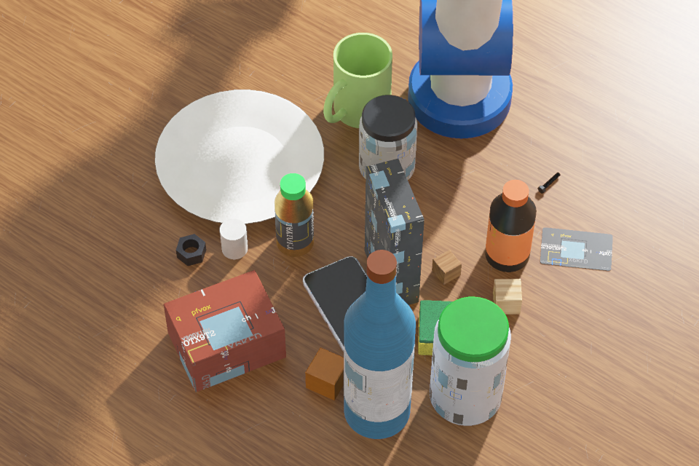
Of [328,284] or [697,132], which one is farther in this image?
[697,132]

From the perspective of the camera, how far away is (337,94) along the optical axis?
2215 millimetres

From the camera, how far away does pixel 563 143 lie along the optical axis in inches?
87.78

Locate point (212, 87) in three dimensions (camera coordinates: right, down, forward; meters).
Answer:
(-0.179, -0.189, 2.280)

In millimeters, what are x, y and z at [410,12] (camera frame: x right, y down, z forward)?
(82, -296, 2356)

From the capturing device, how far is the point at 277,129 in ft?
7.319

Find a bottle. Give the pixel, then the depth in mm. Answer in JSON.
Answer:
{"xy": [510, 228], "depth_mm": 2042}

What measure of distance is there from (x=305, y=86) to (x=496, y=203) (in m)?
0.364

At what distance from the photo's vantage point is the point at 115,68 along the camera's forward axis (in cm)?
229.9

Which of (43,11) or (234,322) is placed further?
(43,11)

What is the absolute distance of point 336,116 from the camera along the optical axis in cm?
221.4

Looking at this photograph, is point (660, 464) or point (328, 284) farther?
point (328, 284)

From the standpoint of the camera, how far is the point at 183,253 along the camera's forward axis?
211.0cm

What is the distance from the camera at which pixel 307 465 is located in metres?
1.965

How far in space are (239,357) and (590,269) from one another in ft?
1.455

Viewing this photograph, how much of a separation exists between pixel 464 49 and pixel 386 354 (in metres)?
0.461

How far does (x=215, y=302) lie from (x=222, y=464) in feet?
0.612

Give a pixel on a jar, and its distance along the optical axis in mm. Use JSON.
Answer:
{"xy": [388, 133], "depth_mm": 2102}

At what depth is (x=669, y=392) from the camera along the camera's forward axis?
6.630 feet
